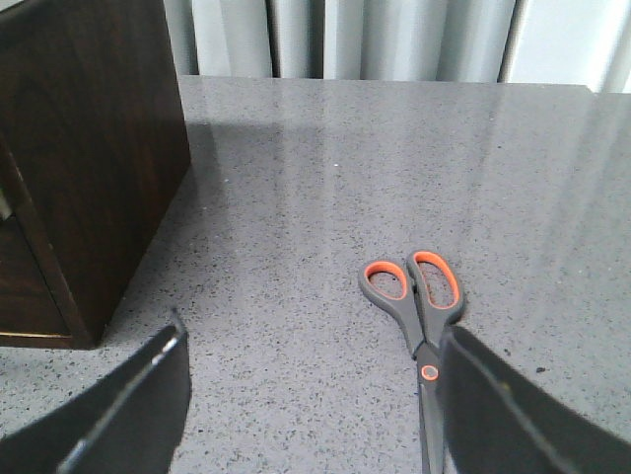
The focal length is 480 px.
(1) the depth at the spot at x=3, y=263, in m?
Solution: The spot at x=3, y=263 sits about 0.284 meters away.
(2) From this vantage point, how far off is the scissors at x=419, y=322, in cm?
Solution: The scissors at x=419, y=322 sits about 34.3 centimeters away.
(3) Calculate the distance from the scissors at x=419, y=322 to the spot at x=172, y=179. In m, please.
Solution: I get 0.274 meters.
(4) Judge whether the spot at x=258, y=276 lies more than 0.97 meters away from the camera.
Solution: No.
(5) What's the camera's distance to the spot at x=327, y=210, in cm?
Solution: Looks like 46.4 centimeters.
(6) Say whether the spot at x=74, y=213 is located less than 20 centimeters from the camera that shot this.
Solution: No.
